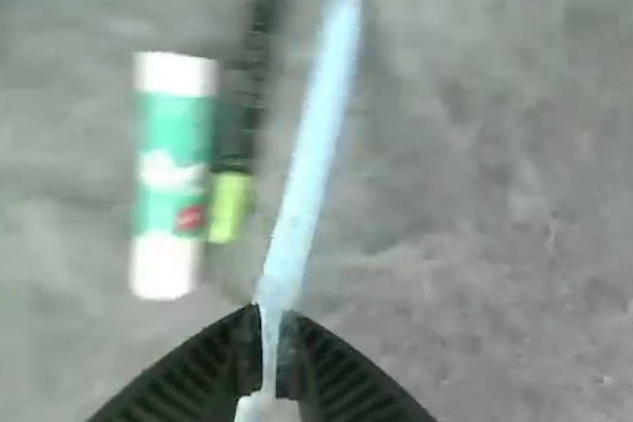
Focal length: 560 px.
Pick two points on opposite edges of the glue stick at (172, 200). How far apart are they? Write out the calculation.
Physical size ≈ 8.7 cm
Edge pixels: (170, 299), (176, 53)
Size in the image = sqrt((176 - 170)^2 + (299 - 53)^2) = 246 px
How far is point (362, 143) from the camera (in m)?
0.200
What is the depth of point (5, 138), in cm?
19.3
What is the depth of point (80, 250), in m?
0.205
